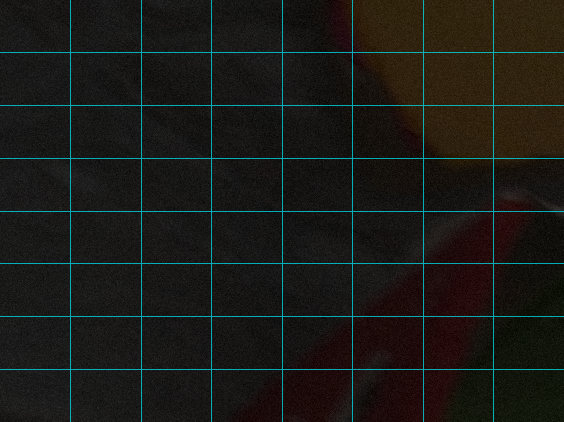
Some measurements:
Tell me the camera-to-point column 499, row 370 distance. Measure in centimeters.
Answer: 24.0cm.
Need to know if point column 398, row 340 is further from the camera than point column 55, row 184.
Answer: No.
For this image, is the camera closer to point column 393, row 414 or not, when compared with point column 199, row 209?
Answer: Yes.
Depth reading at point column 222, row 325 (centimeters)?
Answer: 47.3cm.
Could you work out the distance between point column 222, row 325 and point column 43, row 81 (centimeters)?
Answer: 18.1cm.
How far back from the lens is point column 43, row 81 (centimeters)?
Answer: 50.6cm.
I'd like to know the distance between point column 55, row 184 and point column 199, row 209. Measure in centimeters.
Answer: 8.1cm.
